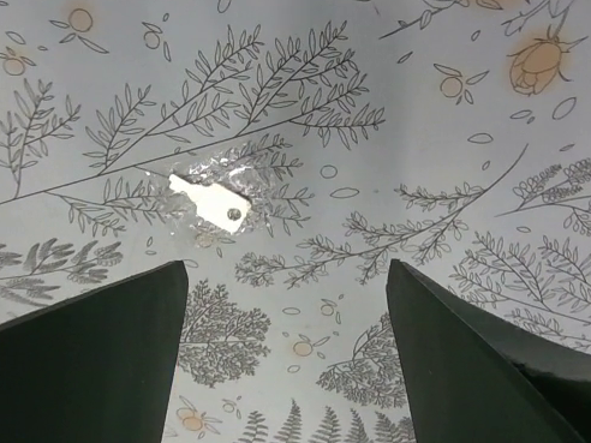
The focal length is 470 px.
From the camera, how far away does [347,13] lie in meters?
0.163

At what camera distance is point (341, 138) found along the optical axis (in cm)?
18.2

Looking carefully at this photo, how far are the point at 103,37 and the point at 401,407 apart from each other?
21.6 centimetres

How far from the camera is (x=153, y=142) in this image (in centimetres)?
18.7

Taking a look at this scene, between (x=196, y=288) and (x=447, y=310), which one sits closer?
(x=447, y=310)

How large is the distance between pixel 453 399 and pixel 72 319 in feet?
0.251

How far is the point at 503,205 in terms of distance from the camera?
19.0cm

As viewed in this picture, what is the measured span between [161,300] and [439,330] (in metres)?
0.068

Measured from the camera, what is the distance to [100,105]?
0.597 ft

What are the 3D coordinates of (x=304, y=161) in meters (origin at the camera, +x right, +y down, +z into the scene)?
(0.004, -0.024, 0.187)

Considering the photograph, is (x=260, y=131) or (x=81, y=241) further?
(x=81, y=241)

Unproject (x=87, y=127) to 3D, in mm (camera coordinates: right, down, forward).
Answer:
(-83, -37, 186)

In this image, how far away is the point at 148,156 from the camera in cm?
19.0

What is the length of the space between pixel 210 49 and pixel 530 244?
0.494 ft

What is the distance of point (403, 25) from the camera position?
0.537ft

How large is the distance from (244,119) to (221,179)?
0.088ft

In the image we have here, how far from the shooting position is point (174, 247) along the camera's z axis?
0.208 metres

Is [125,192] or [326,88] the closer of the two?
[326,88]

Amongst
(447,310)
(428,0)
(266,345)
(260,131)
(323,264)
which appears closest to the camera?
(447,310)

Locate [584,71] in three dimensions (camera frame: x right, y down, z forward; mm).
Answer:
(103, -54, 167)

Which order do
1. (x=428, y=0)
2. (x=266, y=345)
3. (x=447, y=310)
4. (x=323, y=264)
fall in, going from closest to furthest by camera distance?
1. (x=447, y=310)
2. (x=428, y=0)
3. (x=323, y=264)
4. (x=266, y=345)

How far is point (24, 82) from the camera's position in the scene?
0.590 ft
